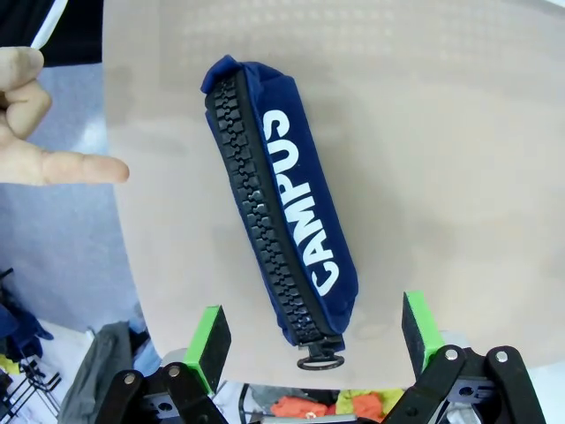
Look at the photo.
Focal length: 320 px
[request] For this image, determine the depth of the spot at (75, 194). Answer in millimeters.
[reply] 1384 mm
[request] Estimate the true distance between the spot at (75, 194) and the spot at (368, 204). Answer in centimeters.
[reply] 159.0 cm
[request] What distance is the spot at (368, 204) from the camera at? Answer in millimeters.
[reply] 266 mm
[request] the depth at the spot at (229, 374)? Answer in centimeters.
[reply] 35.5 cm
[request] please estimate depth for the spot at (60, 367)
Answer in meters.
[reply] 2.006 m
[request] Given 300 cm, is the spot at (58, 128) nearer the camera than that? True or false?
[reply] True
